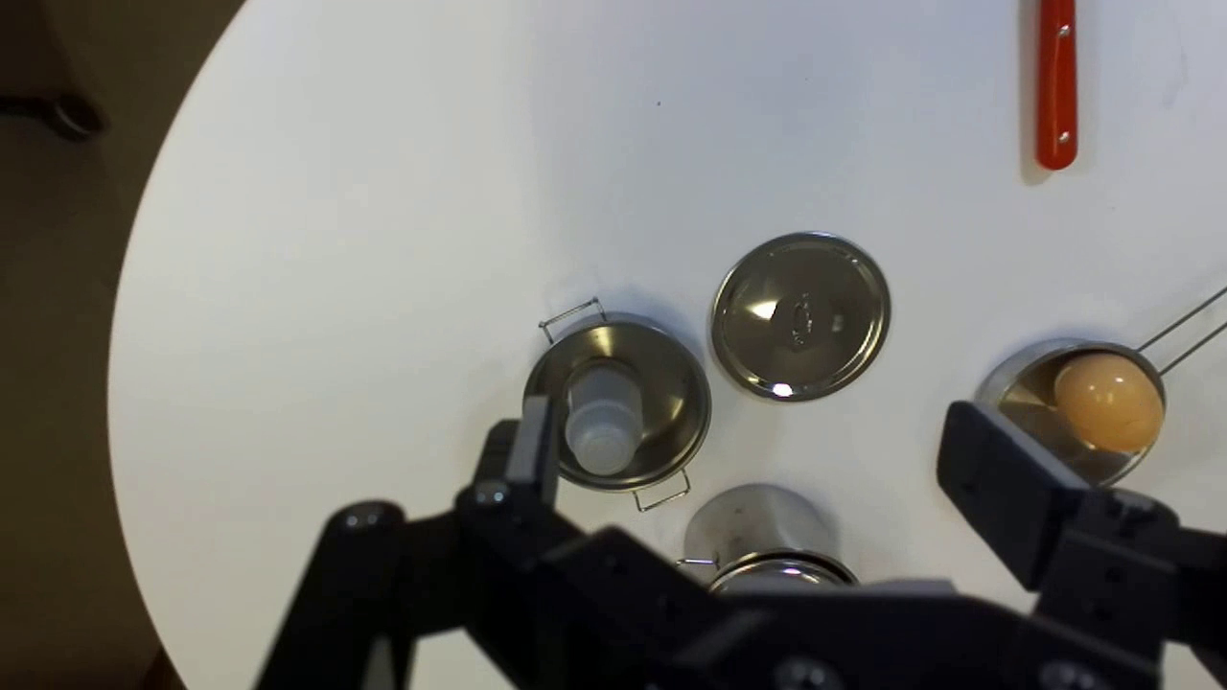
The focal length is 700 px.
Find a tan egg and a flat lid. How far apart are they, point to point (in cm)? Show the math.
Tan egg: at (1110, 402), depth: about 36.8 cm
Flat lid: at (803, 311), depth: about 38.8 cm
Difference in the image plane: about 16.3 cm
Depth difference = 38.8 - 36.8 = 2.0 cm
Distance = sqrt(difference in the image plane^2 + depth difference^2) = sqrt(16.3^2 + 2.0^2) = 16.4 cm
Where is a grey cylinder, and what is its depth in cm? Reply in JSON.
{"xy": [606, 427], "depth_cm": 33.1}
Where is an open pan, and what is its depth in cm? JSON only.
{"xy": [668, 392], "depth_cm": 38.7}
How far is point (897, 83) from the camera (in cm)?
35.1
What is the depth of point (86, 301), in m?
1.207
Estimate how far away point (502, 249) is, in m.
0.377
